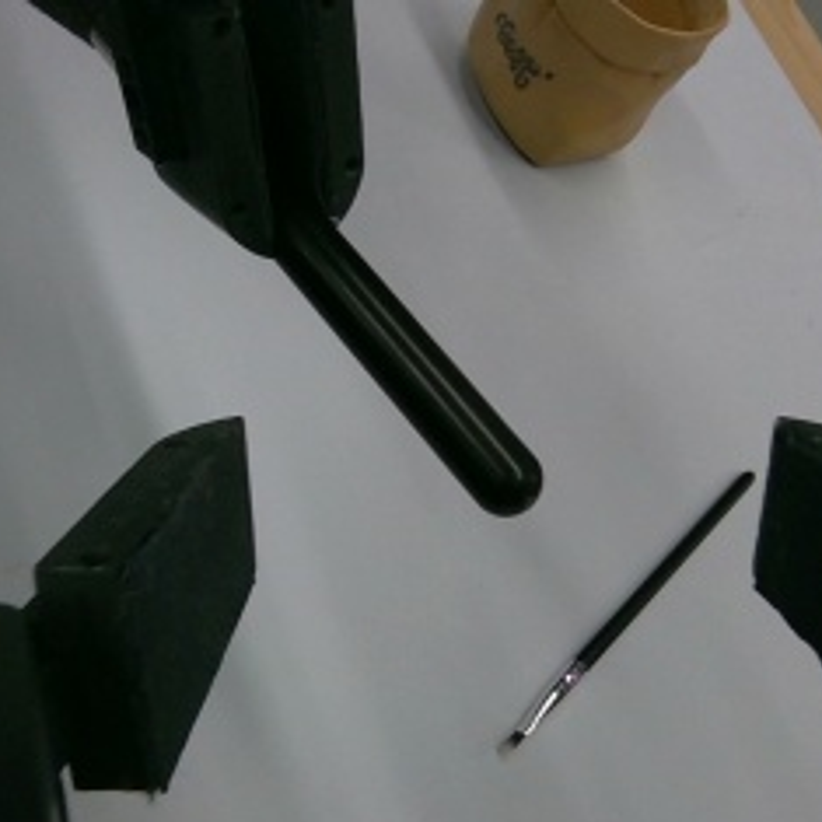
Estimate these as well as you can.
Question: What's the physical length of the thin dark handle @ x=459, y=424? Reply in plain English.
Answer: It measures roughly 63 millimeters.

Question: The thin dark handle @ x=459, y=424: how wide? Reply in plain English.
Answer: Around 11 millimeters across.

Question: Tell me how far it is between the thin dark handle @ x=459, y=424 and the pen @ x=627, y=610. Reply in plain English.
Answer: Roughly 162 millimeters in a straight line.

